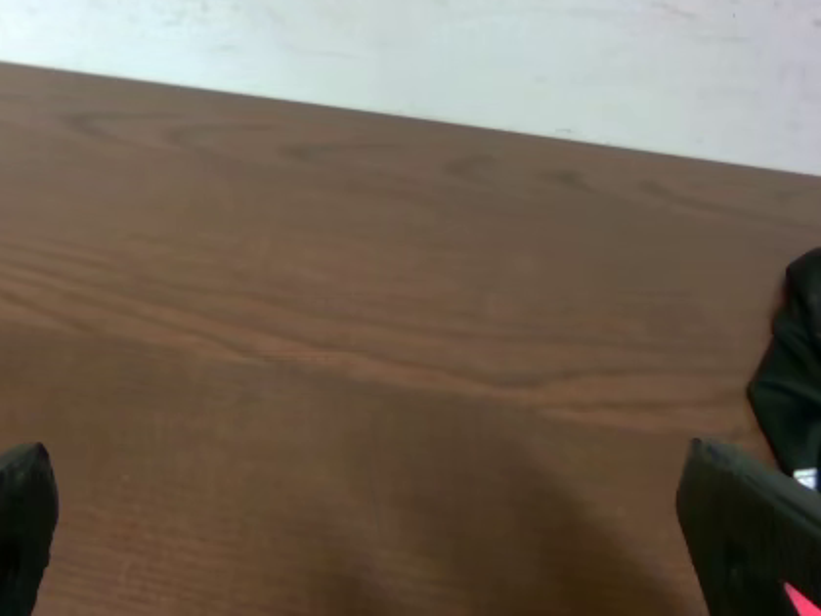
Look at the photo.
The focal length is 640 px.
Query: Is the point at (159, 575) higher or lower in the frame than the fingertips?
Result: lower
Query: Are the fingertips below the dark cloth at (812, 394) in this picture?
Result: yes
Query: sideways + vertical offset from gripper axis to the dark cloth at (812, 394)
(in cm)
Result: 23.8 to the right and 13.1 down
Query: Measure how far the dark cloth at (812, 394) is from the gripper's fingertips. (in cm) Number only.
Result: 33.9
